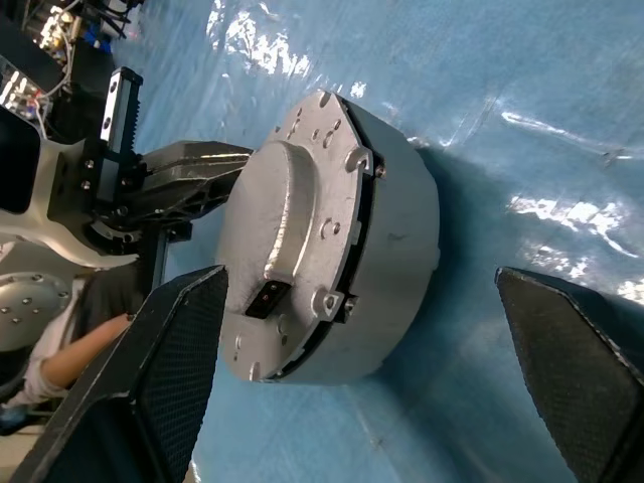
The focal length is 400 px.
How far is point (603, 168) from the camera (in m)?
0.095
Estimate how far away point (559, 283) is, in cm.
8.0
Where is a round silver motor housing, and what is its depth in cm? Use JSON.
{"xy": [327, 251], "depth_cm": 9.3}
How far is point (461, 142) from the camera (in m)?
0.126
